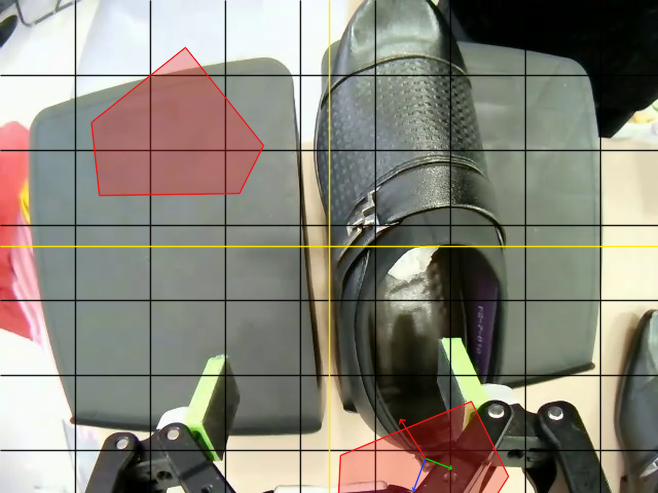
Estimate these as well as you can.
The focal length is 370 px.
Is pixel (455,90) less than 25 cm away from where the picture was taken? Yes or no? Yes.
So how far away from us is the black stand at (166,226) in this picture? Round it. 22 cm.
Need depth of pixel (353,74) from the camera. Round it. 19 cm.
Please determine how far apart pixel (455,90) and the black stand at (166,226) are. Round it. 19 cm.
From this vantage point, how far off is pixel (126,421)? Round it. 24 cm.
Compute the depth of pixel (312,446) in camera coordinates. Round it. 30 cm.
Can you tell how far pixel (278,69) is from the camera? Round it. 21 cm.
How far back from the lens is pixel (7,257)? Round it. 49 cm.
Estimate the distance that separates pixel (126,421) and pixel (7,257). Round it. 51 cm.
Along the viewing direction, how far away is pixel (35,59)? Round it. 139 cm.
